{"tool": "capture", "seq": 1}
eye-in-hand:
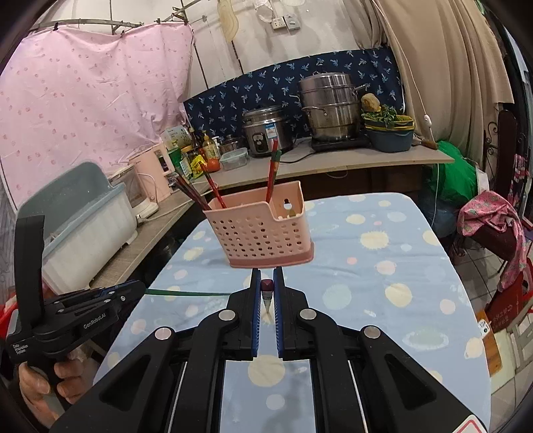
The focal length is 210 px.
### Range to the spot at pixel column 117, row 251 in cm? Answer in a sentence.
The spot at pixel column 117, row 251 is at a depth of 53.6 cm.

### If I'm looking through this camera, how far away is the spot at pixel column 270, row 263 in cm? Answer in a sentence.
The camera's distance to the spot at pixel column 270, row 263 comes out to 41.2 cm.

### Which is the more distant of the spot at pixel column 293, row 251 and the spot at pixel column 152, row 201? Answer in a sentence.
Comparing how far the spot at pixel column 293, row 251 and the spot at pixel column 152, row 201 are from the camera, the farther is the spot at pixel column 152, row 201.

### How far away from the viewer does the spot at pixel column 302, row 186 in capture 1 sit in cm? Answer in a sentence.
Seen from the camera, the spot at pixel column 302, row 186 in capture 1 lies at a depth of 86.8 cm.

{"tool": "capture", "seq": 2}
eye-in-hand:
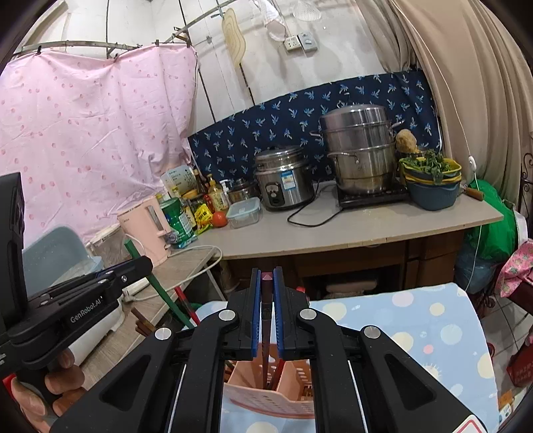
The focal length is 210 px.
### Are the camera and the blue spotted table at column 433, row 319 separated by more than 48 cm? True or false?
false

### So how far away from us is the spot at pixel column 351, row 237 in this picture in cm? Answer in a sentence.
Looking through the camera, the spot at pixel column 351, row 237 is about 57.4 cm away.

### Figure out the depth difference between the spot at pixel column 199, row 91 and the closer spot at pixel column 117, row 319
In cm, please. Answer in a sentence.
The offset in depth of the spot at pixel column 199, row 91 relative to the spot at pixel column 117, row 319 is 70.3 cm.

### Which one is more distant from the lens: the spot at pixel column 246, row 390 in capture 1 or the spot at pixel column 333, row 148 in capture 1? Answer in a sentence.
Given the spot at pixel column 246, row 390 in capture 1 and the spot at pixel column 333, row 148 in capture 1, the farther one from the lens is the spot at pixel column 333, row 148 in capture 1.

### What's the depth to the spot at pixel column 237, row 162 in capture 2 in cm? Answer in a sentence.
The z-distance from the camera to the spot at pixel column 237, row 162 in capture 2 is 119.2 cm.

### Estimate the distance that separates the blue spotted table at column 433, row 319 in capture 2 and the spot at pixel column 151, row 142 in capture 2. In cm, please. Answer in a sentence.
The direct distance between the blue spotted table at column 433, row 319 in capture 2 and the spot at pixel column 151, row 142 in capture 2 works out to 129.8 cm.

